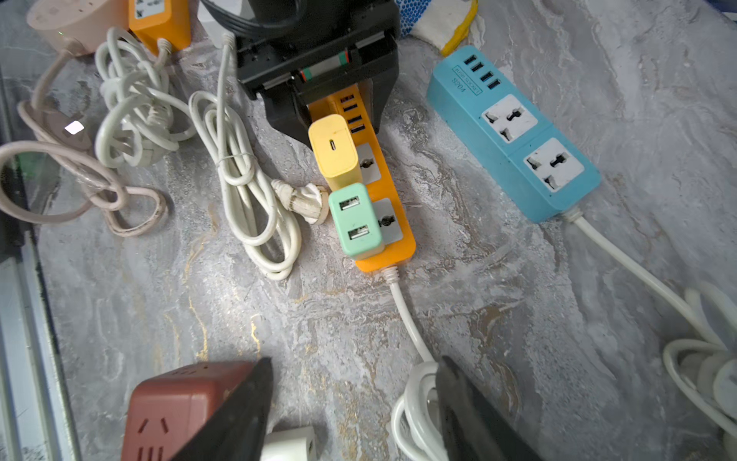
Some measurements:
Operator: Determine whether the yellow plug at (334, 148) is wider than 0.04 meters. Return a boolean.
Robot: false
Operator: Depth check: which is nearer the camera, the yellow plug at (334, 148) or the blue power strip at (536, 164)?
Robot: the yellow plug
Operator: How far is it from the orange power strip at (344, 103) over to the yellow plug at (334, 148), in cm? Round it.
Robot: 7 centimeters
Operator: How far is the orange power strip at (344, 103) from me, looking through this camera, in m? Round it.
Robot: 0.22 meters
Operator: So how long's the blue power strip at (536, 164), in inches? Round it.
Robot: 6 inches
